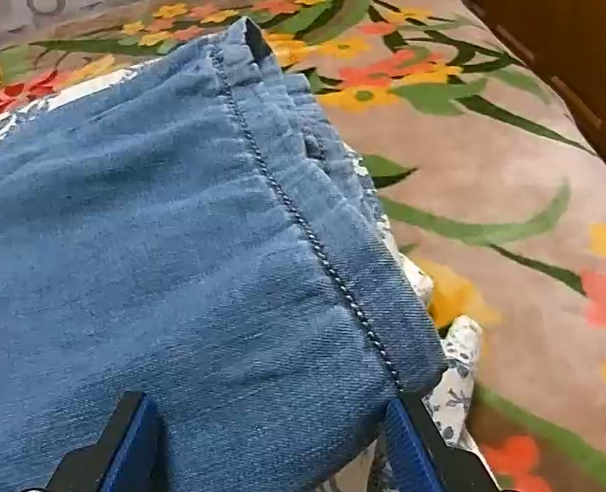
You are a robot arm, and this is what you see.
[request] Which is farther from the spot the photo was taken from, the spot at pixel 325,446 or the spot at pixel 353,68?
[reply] the spot at pixel 353,68
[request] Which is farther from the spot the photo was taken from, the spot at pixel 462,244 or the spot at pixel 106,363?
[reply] the spot at pixel 462,244
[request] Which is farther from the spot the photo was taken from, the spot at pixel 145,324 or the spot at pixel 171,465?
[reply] the spot at pixel 145,324
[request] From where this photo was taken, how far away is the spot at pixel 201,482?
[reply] around 11.1 centimeters
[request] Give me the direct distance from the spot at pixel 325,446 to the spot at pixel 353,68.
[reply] around 73.2 centimeters
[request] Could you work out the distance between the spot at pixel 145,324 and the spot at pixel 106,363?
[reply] around 1.5 centimeters
